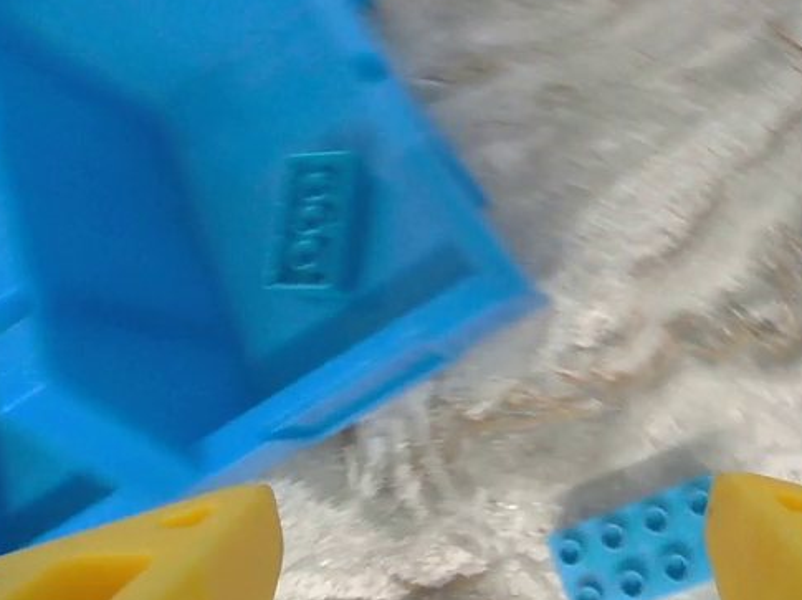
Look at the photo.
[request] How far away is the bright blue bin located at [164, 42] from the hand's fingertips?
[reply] 32.6 cm.
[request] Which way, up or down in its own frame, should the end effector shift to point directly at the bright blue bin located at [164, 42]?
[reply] Up.
